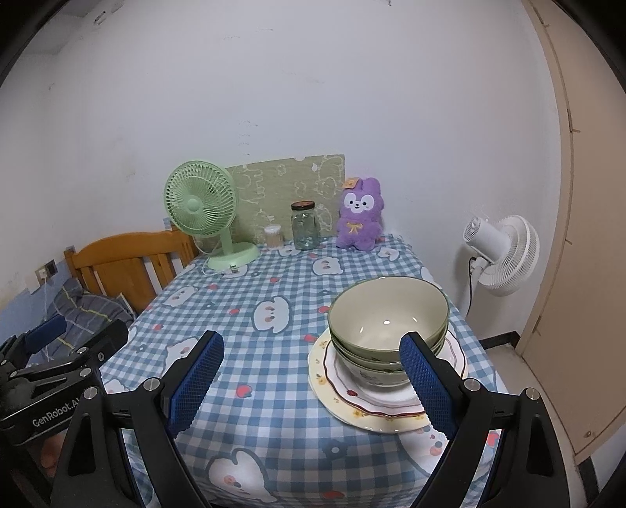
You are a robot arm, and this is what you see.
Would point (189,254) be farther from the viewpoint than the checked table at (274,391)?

yes

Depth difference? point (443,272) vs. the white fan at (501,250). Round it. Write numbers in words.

twenty-seven centimetres

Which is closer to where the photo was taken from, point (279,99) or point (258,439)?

point (258,439)

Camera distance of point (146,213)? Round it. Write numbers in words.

seventy-seven centimetres

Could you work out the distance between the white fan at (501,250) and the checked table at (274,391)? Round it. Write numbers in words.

seventy-six centimetres

